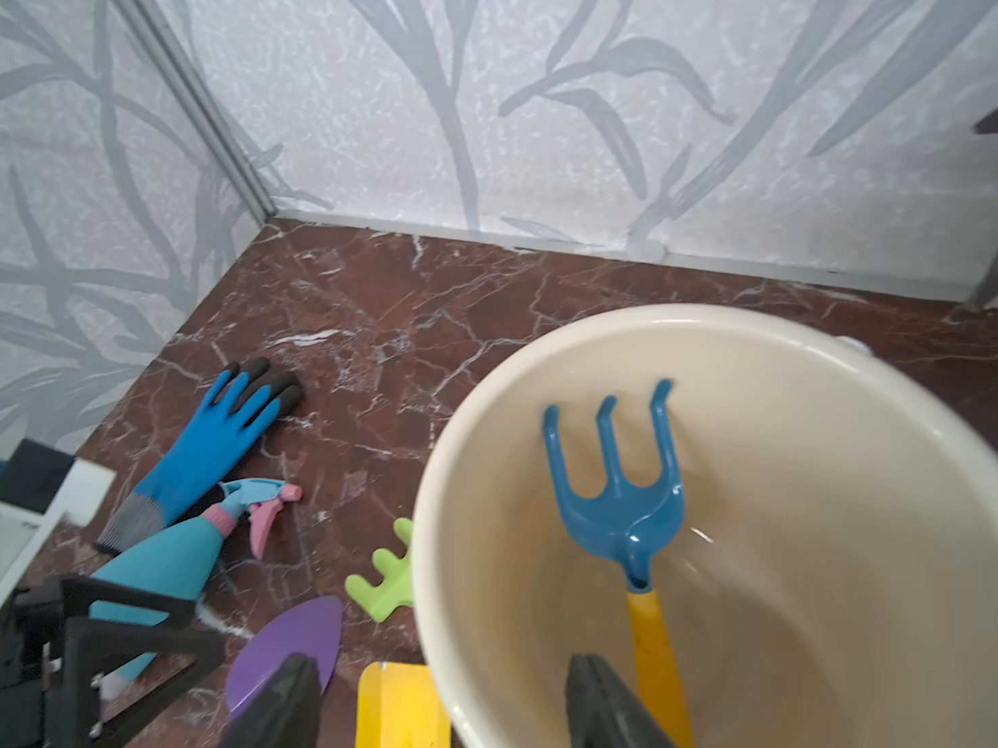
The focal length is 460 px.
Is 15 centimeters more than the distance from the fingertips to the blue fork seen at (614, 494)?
no

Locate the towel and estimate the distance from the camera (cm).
not in this picture

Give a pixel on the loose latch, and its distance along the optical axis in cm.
not in frame

